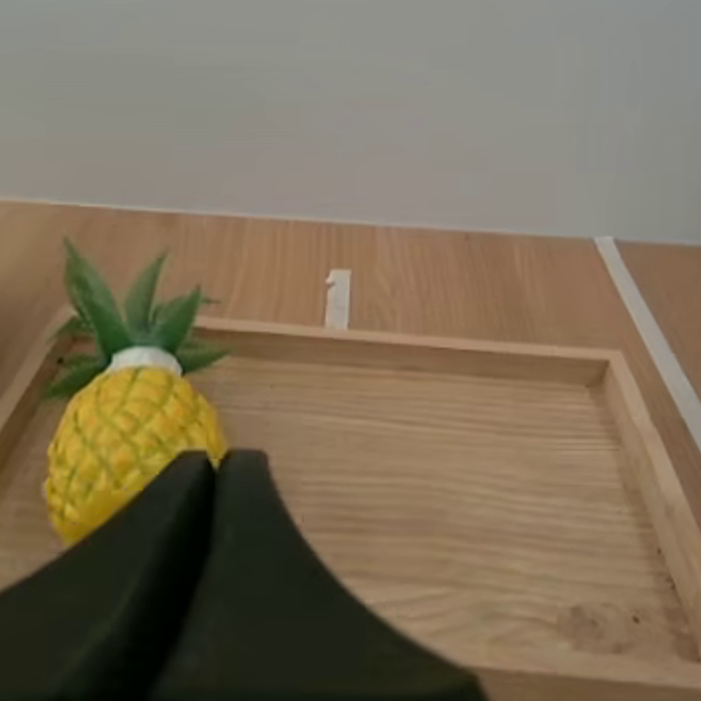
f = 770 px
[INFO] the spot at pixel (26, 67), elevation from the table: 0.09 metres
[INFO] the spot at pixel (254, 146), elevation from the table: 0.05 metres
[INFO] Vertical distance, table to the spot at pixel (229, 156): 0.04 metres
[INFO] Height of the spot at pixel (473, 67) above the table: 0.10 metres
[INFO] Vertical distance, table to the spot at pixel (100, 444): 0.06 metres
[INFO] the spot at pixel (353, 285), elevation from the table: 0.00 metres
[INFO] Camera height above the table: 0.23 metres
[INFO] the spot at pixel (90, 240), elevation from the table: 0.00 metres
